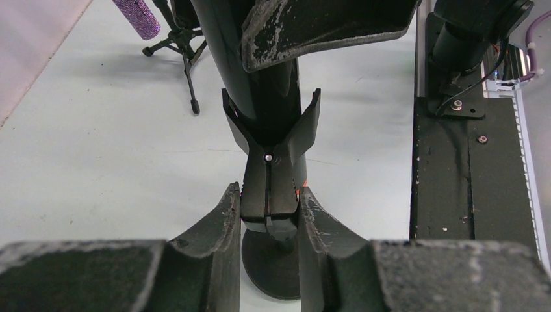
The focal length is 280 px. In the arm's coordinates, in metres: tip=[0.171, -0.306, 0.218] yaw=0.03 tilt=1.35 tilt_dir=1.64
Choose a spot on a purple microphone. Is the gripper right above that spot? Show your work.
Purple microphone: at (148, 26)
Spot straight below the gripper: (274, 192)
Gap right in the picture: about -0.228 m
Gap up in the picture: about 0.339 m
Picture right, in the arm's axes = (cos(yaw), sin(yaw)) = (cos(0.03), sin(0.03)) = (1.000, 0.030)
Picture up, in the arm's axes = (-sin(yaw), cos(yaw)) = (-0.030, 1.000)
Move = gap right * picture right + gap up * picture up = -0.228 * (1.000, 0.030) + 0.339 * (-0.030, 1.000) = (-0.238, 0.332) m
New position = tip + move = (0.171, -0.306) + (-0.238, 0.332) = (-0.067, 0.026) m
Distance to move = sqrt((-0.238)^2 + 0.332^2) = 0.408 m
Lined up (within 0.02 m)? 0.408 >= 0.02, so no
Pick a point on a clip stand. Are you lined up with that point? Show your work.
Clip stand: at (177, 39)
Spot straight below the gripper: (274, 192)
Gap right in the picture: about -0.183 m
Gap up in the picture: about 0.317 m
Picture right, in the arm's axes = (cos(yaw), sin(yaw)) = (cos(0.03), sin(0.03)) = (1.000, 0.030)
Picture up, in the arm's axes = (-sin(yaw), cos(yaw)) = (-0.030, 1.000)
Move = gap right * picture right + gap up * picture up = -0.183 * (1.000, 0.030) + 0.317 * (-0.030, 1.000) = (-0.193, 0.312) m
New position = tip + move = (0.171, -0.306) + (-0.193, 0.312) = (-0.022, 0.006) m
Distance to move = sqrt((-0.193)^2 + 0.312^2) = 0.367 m
Lined up (within 0.02 m)? 0.367 >= 0.02, so no
